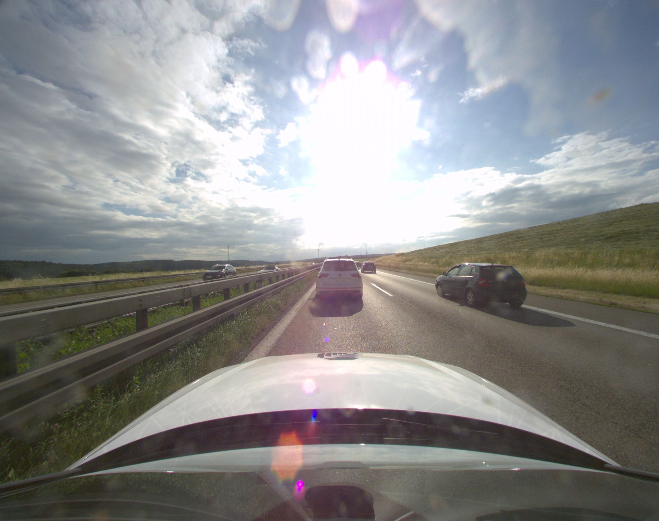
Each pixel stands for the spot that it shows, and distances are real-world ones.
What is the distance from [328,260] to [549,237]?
61123mm

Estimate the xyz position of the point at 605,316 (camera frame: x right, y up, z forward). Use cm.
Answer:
(736, -153, 668)

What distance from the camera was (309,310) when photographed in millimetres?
7684

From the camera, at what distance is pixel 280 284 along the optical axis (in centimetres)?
979

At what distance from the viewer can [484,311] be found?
718 centimetres

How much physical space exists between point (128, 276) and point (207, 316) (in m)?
21.0

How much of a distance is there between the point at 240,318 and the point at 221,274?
20.7 metres

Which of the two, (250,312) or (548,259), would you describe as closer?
(250,312)

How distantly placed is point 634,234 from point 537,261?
18.8m

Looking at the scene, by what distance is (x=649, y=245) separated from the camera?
83.4 feet

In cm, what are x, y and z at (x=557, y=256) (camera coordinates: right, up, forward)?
(2599, 30, 2867)

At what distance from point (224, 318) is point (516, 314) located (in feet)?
24.4

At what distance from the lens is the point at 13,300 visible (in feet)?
39.8

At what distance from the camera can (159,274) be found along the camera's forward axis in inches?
897

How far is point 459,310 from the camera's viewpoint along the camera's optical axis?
739 cm

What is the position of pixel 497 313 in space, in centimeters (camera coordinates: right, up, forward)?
(459, -151, 695)

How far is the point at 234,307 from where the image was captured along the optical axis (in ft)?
18.2

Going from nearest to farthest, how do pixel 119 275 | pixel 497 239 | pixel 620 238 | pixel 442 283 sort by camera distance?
pixel 442 283
pixel 119 275
pixel 620 238
pixel 497 239

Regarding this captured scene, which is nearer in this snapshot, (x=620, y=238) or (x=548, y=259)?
(x=548, y=259)

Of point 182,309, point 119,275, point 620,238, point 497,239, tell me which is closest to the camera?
point 182,309

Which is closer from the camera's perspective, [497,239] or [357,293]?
[357,293]

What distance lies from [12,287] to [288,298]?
1627 cm

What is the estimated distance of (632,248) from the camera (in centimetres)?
2311
